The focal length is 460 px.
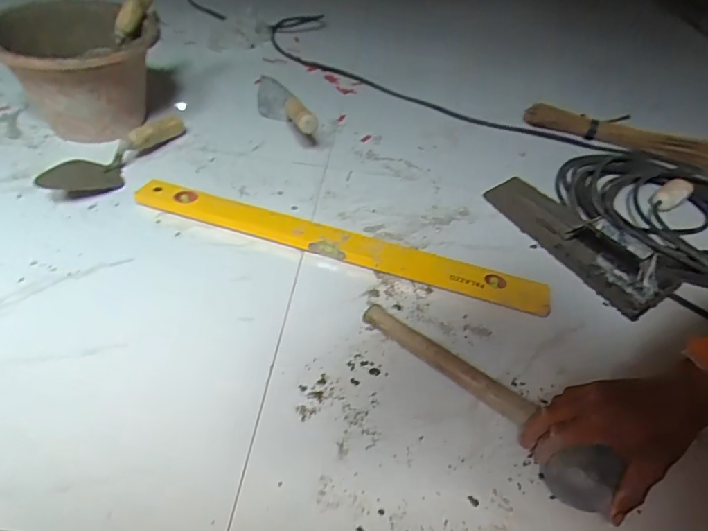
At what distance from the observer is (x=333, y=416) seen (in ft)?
1.582

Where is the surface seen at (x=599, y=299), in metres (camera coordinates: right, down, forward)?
(0.342, 0.047, 0.645)

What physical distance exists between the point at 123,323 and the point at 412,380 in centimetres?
33.4

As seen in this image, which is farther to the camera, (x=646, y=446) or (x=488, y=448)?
(x=488, y=448)

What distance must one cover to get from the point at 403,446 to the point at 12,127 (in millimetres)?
862

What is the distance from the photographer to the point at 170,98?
116.8 centimetres

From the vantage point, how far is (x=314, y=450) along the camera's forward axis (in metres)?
0.453

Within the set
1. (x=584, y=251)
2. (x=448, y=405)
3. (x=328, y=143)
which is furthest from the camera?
(x=328, y=143)

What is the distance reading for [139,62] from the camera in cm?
77.5

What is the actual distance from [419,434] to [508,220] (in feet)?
1.389

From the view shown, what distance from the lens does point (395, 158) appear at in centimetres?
86.7

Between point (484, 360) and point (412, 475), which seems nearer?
point (412, 475)

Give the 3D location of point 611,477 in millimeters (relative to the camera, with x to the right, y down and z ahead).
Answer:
(223, 183, 401)

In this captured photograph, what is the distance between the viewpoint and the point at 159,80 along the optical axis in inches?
43.42

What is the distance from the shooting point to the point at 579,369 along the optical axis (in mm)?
550

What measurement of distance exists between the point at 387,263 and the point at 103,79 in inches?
21.10

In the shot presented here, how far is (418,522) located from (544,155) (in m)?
0.747

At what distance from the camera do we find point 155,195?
694mm

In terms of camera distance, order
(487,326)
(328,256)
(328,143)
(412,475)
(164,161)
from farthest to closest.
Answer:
(328,143) → (164,161) → (328,256) → (487,326) → (412,475)

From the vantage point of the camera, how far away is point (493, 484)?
17.63 inches

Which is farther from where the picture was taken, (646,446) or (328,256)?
(328,256)

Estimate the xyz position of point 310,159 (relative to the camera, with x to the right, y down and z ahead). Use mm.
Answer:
(-78, -191, 832)

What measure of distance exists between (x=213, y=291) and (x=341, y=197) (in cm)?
27.4
